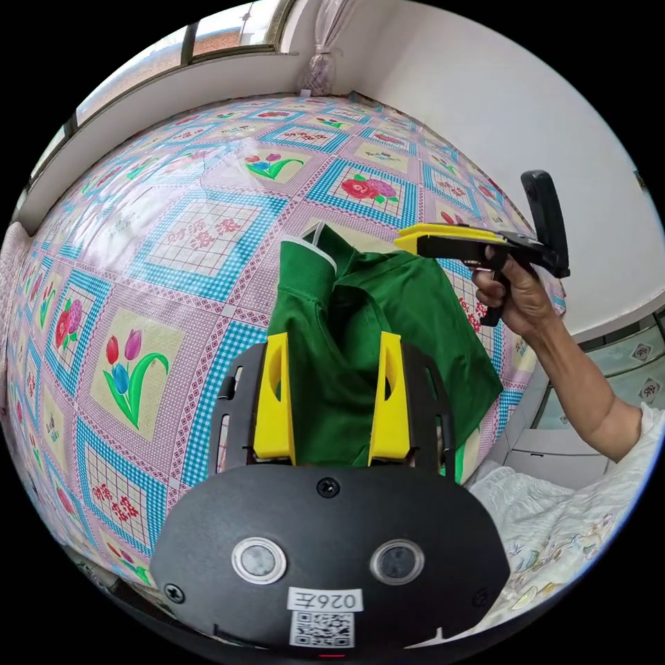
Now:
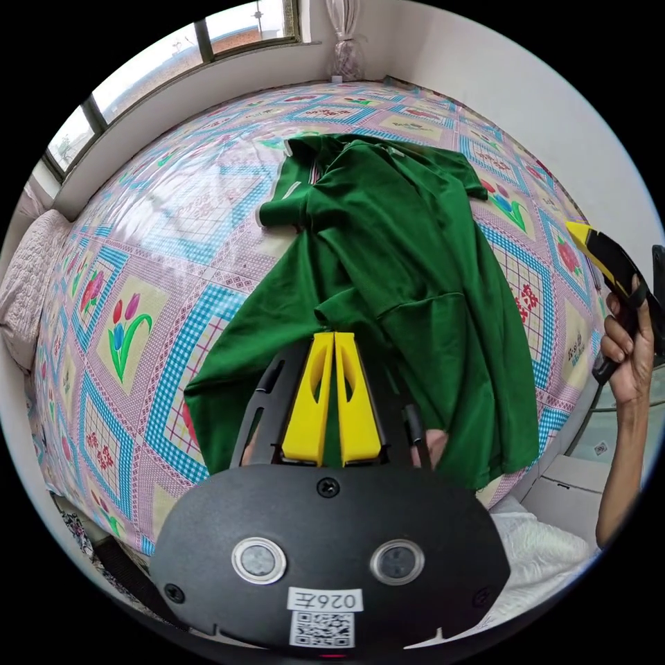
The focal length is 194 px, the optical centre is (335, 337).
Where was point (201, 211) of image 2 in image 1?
[198, 241]
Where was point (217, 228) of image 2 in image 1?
[225, 263]
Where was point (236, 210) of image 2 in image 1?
[241, 245]
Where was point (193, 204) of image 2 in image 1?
[186, 230]
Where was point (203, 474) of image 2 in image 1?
hidden
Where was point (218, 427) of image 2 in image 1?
hidden
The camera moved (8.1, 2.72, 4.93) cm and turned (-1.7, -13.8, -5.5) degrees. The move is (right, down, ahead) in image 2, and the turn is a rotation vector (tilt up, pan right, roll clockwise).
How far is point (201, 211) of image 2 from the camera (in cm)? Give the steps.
In image 1: (198, 241)
Lens distortion: too large to triangulate
Depth: about 23.3 cm
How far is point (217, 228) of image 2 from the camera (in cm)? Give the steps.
In image 1: (225, 263)
Lens distortion: too large to triangulate
Depth: about 22.0 cm
